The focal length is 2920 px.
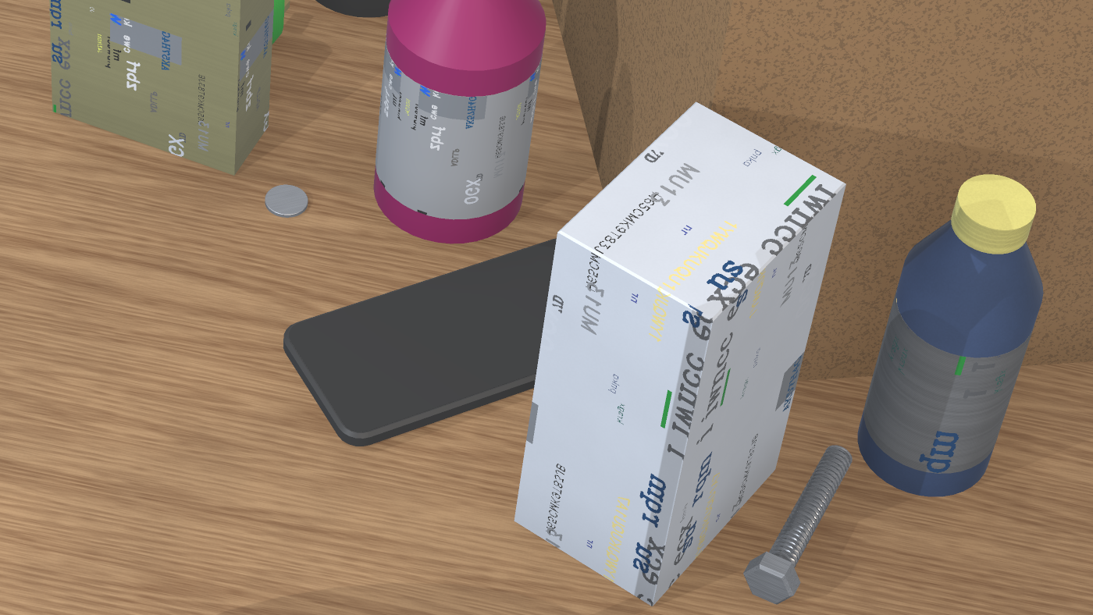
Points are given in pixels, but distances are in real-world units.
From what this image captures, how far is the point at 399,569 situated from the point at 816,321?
204 mm

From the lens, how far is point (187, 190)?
1.269m

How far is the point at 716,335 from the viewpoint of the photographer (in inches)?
40.60

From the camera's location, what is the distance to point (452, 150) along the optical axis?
4.010ft

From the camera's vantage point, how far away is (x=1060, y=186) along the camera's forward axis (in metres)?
1.168

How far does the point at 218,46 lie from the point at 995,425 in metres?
0.359

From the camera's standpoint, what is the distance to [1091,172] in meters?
1.165

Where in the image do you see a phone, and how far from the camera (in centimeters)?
(426,347), 120.9 centimeters

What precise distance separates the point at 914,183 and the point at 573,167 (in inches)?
7.97

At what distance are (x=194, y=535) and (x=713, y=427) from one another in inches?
8.31

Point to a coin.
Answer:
(286,200)

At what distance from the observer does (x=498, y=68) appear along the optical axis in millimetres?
1192

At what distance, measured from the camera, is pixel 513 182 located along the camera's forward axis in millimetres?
1254

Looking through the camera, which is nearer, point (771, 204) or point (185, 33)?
point (771, 204)

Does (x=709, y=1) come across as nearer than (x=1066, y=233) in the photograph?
Yes

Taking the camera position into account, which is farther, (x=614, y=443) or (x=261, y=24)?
(x=261, y=24)

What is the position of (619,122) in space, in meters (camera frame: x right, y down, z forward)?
(0.031, -0.080, 1.254)

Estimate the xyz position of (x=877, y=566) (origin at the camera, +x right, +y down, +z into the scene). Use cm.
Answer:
(13.2, 10.3, 116.4)

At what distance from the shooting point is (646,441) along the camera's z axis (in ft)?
3.545
